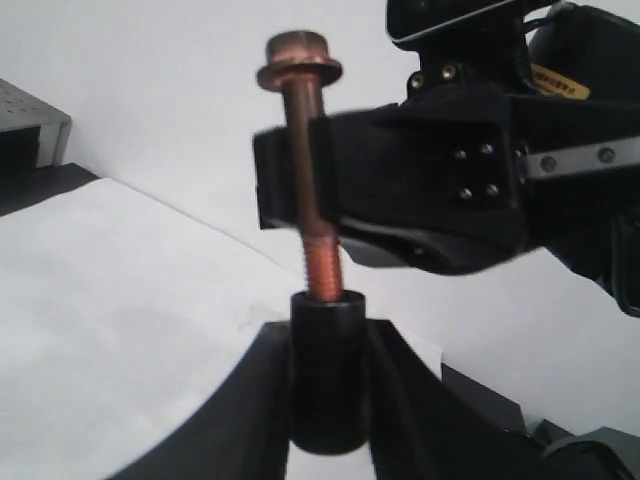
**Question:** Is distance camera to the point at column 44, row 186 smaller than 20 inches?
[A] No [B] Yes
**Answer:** A

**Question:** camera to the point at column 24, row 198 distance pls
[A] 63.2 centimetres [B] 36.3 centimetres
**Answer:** A

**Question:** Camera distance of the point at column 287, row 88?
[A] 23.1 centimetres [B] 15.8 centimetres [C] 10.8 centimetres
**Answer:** C

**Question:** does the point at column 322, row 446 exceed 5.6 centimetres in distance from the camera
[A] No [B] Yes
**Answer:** B

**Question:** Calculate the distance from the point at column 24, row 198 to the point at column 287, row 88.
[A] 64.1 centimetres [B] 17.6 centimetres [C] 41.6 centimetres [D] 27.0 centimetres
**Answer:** A

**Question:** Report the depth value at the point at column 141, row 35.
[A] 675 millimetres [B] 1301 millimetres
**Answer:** A

